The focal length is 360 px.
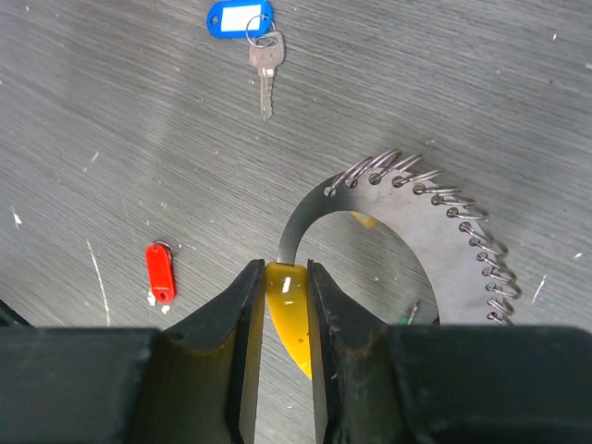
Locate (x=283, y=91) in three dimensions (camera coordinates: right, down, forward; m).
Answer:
(-0.005, -0.085, 0.227)

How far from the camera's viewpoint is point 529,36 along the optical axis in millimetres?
175

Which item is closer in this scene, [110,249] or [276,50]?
[276,50]

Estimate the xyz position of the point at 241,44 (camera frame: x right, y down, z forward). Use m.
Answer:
(-0.032, -0.117, 0.233)

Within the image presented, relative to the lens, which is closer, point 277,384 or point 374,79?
point 374,79

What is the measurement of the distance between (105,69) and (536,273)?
32.2 centimetres

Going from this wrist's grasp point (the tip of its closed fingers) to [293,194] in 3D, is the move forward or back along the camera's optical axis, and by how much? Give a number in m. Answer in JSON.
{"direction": "forward", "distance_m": 0.086}

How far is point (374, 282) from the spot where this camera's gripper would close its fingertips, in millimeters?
93

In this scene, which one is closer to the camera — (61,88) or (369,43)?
(369,43)

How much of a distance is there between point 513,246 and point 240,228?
0.17 metres

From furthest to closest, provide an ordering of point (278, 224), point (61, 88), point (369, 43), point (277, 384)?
point (61, 88) > point (277, 384) > point (278, 224) > point (369, 43)

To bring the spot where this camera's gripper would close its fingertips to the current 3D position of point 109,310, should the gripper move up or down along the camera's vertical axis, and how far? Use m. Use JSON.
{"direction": "down", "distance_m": 0.057}

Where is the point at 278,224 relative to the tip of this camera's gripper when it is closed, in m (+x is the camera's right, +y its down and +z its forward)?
(-0.006, -0.019, 0.094)

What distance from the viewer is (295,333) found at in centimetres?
14.2

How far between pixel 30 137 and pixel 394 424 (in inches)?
15.49

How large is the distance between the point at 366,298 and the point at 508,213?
0.09 metres

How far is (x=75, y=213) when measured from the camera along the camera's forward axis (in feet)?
1.04

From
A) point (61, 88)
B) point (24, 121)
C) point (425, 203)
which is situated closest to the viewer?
point (425, 203)

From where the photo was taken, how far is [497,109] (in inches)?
7.28

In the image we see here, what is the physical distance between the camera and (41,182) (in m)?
0.33

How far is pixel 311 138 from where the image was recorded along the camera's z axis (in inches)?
8.86

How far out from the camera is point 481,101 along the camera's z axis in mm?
187

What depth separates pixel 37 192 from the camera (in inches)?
13.09

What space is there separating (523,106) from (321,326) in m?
0.17

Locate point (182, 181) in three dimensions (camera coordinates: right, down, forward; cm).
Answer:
(-8.0, -3.3, 26.7)

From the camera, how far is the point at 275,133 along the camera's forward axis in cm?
23.4

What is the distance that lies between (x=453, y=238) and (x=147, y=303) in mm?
253
